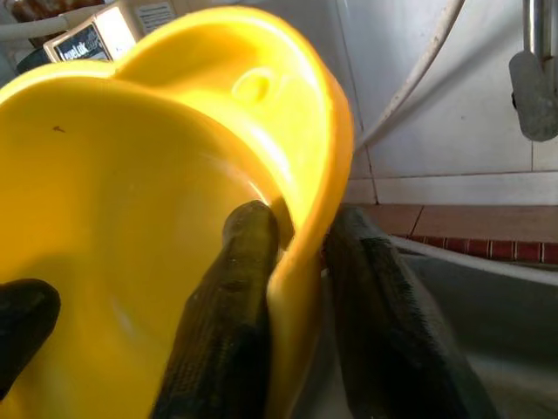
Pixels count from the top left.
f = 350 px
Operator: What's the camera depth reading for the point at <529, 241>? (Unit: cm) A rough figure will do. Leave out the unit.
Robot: 31
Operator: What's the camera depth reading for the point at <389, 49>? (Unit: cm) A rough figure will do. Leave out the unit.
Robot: 34
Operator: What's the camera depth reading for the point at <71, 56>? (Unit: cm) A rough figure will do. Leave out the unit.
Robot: 33
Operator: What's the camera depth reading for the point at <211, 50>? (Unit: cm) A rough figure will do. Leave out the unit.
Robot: 8
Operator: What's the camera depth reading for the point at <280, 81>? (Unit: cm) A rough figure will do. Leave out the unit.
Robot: 8
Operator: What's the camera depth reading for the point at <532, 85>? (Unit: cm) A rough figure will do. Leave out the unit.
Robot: 25
